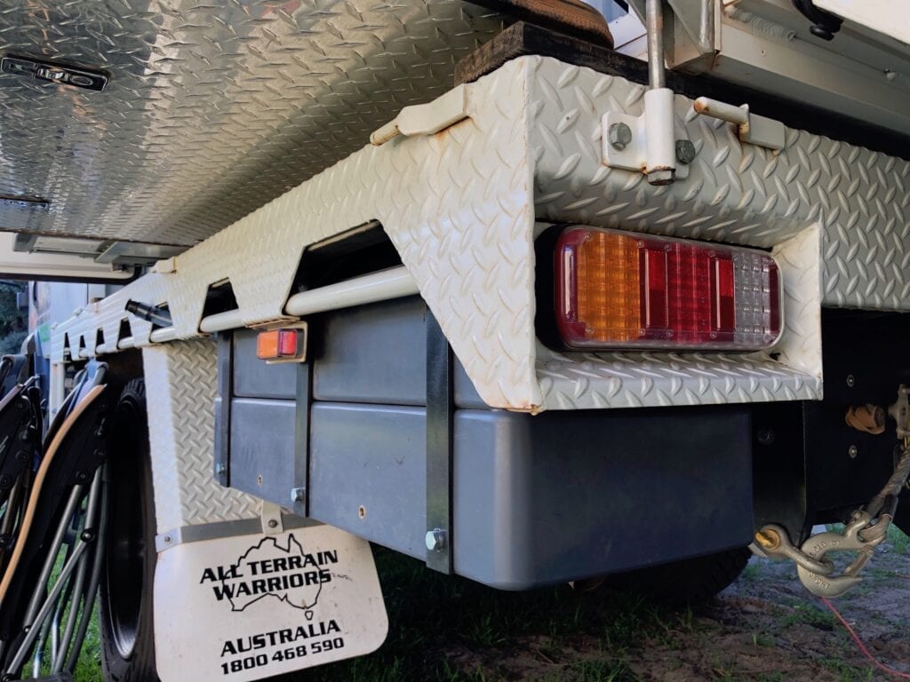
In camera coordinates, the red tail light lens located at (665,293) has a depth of 1.073 metres.
